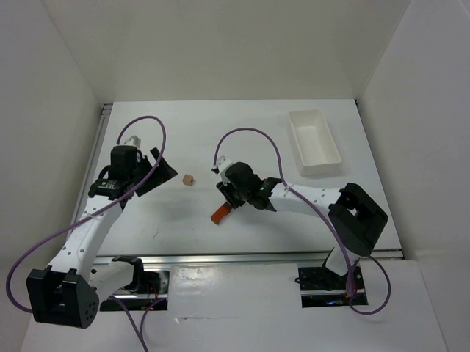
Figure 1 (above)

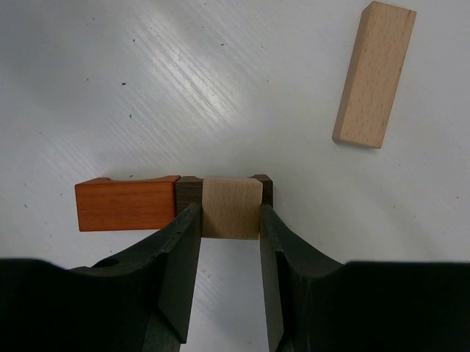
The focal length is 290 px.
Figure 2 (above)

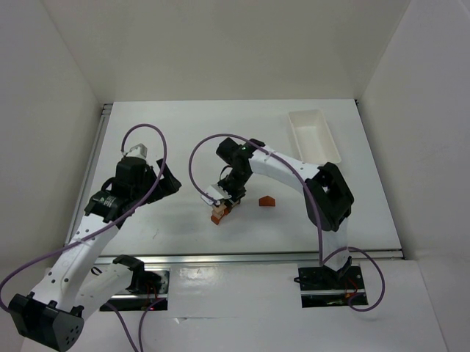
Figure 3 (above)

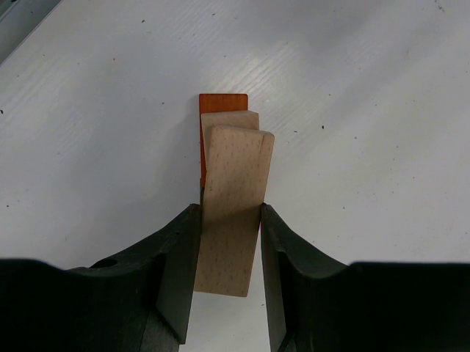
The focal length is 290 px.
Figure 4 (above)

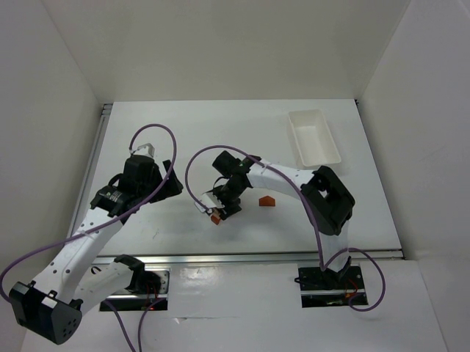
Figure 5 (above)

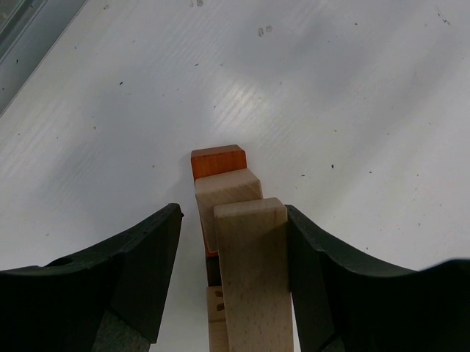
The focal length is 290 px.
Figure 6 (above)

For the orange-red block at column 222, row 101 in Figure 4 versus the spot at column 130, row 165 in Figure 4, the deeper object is the spot at column 130, row 165 in Figure 4.
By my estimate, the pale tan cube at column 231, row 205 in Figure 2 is 5.6 inches from the camera.
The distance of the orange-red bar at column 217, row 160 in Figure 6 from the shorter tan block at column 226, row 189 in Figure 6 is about 1.1 inches.
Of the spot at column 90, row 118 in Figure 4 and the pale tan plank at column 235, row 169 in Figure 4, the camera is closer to the pale tan plank at column 235, row 169 in Figure 4.
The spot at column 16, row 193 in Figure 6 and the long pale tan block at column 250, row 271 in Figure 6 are 5.9 inches apart.
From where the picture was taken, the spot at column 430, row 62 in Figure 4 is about 8.5 inches away.
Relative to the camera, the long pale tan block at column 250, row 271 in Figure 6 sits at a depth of 4.8 inches.
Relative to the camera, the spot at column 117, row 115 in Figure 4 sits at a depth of 7.7 inches.
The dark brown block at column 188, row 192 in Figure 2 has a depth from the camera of 6.8 inches.
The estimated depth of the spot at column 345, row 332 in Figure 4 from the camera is 1.4 inches.
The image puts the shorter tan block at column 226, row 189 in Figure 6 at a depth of 5.2 inches.
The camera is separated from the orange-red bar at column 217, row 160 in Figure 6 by 6.1 inches.
